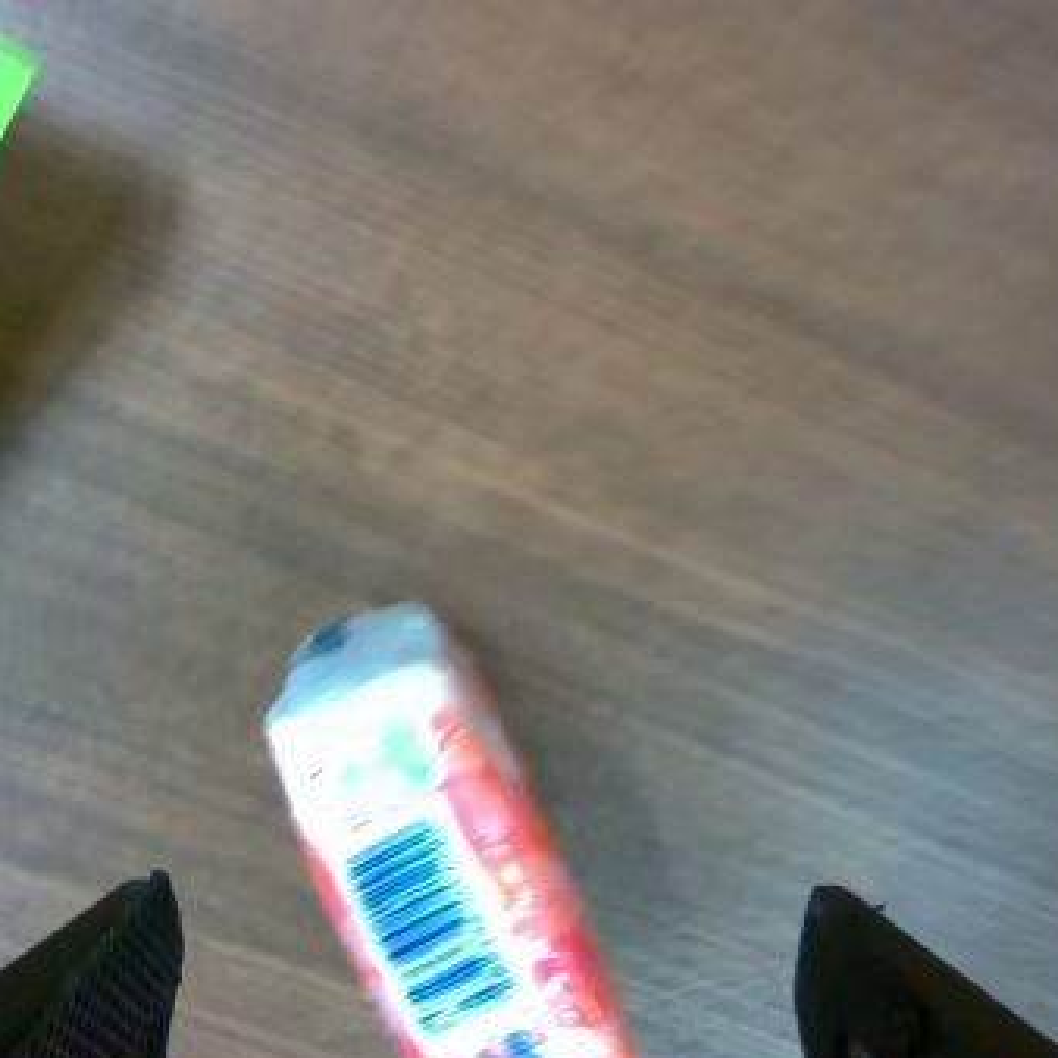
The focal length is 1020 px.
The longest side of the barcode at (446, 965) is approximately 2.4 centimeters.
The camera sees the barcode at (446, 965) at a depth of 12.2 centimeters.
The estimated width of the barcode at (446, 965) is 1.3 centimeters.
From where the picture was taken, the red stick packet at (439, 871) is about 12.1 centimeters away.
